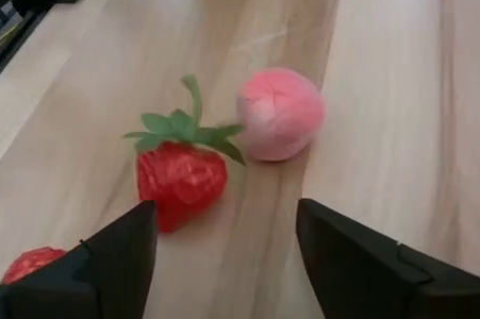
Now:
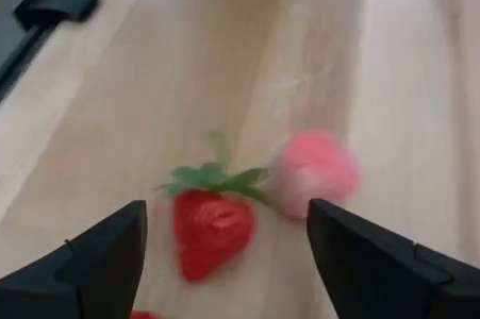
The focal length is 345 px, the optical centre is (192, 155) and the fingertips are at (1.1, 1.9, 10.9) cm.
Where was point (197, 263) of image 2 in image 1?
[168, 217]
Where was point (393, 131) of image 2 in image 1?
[371, 76]
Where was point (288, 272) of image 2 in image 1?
[254, 222]
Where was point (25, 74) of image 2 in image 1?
[18, 54]
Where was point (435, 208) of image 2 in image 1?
[414, 153]
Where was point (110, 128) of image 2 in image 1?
[90, 93]
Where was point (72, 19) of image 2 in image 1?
[65, 2]
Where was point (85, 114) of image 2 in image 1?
[69, 83]
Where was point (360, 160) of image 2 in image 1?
[333, 103]
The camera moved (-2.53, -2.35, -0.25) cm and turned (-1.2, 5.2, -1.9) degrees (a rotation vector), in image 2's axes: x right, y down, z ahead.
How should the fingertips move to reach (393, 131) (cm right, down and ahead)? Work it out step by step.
In image 1: (371, 76)
Lens distortion: small
With the camera's turn undone = (371, 76) rotated by (1.2, -5.2, 1.9) degrees = (336, 77)
Parallax in x = 336 - 393 = -57 px
Pixels from centre = 336 - 192 = 144 px
Depth = (focal length * move right - pixels from centre * move ahead) / parallax = (345 * (-2.53) - 144 * (-0.25)) / (-57) = (-872.85 - (-36)) / (-57) = -836.85 / (-57) = 14.7 cm
Right of the camera = (x - centre x) * depth / focal length = (393 - 192) * 14.7 / 345 = 8.6 cm
Down from the camera = (y - centre y) * depth / focal length = (131 - 155) * 14.7 / 345 = -1.0 cm
Offset = (right, down, depth) - fingertips = (8.6, -1.0, 14.7) - (1.1, 1.9, 10.9) = (7.5, -2.9, 3.8) cm
Is that point where the fingertips would close? no
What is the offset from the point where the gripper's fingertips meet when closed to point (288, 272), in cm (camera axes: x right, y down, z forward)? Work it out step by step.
In image 1: (254, 222)
Lens distortion: small
With the camera's turn undone = (254, 222) rotated by (1.2, -5.2, 1.9) degrees = (220, 215)
Parallax in x = 220 - 288 = -68 px
Pixels from centre = 220 - 192 = 28 px
Depth = (focal length * move right - pixels from centre * move ahead) / parallax = (345 * (-2.53) - 28 * (-0.25)) / (-68) = (-872.85 - (-7)) / (-68) = -865.85 / (-68) = 12.7 cm
Right of the camera = (x - centre x) * depth / focal length = (288 - 192) * 12.7 / 345 = 3.5 cm
Down from the camera = (y - centre y) * depth / focal length = (272 - 155) * 12.7 / 345 = 4.3 cm
Offset = (right, down, depth) - fingertips = (3.5, 4.3, 12.7) - (1.1, 1.9, 10.9) = (2.4, 2.4, 1.8) cm
Is that point where the fingertips would close? no
